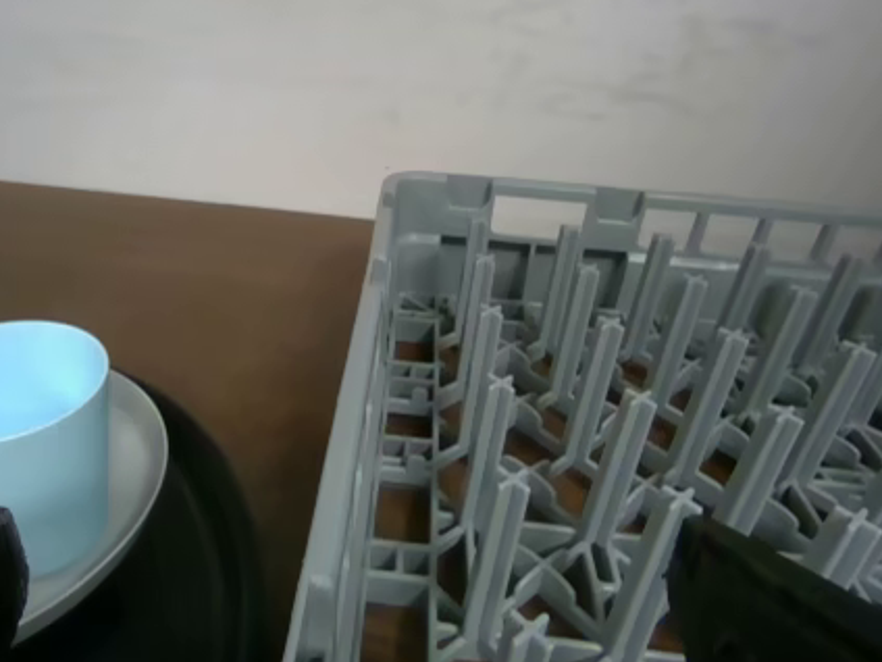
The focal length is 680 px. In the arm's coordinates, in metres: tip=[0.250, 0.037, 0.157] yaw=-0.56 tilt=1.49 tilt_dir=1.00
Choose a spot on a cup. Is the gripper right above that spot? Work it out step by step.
Cup: at (1, 396)
Going straight down, the gripper lands: below the image
Offset right in the image ≈ -0.141 m
Offset up in the image ≈ 0.162 m
Image right, in the arm's axes = (cos(yaw), sin(yaw)) = (cos(-0.56), sin(-0.56)) = (0.847, -0.531)
Image up, in the arm's axes = (-sin(yaw), cos(yaw)) = (0.531, 0.847)
Move = offset right × image right + offset up × image up = -0.141 × (0.847, -0.531) + 0.162 × (0.531, 0.847) = (-0.033, 0.212) m
Target = tip + move = (0.250, 0.037) + (-0.033, 0.212) = (0.217, 0.249) m
Distance to move = √((-0.033)² + 0.212²) = 0.215 m
Lined up (within 0.02 m)? 0.215 ≥ 0.02, so no
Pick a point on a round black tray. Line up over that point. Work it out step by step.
Round black tray: at (171, 619)
Going straight down, the gripper lands: below the image
Offset right in the image ≈ -0.062 m
Offset up in the image ≈ 0.102 m
Image right, in the arm's axes = (cos(yaw), sin(yaw)) = (cos(-0.56), sin(-0.56)) = (0.847, -0.531)
Image up, in the arm's axes = (-sin(yaw), cos(yaw)) = (0.531, 0.847)
Move = offset right × image right + offset up × image up = -0.062 × (0.847, -0.531) + 0.102 × (0.531, 0.847) = (0.002, 0.119) m
Target = tip + move = (0.250, 0.037) + (0.002, 0.119) = (0.252, 0.156) m
Distance to move = √(0.002² + 0.119²) = 0.119 m
Lined up already (within 0.02 m)? 0.119 ≥ 0.02, so no
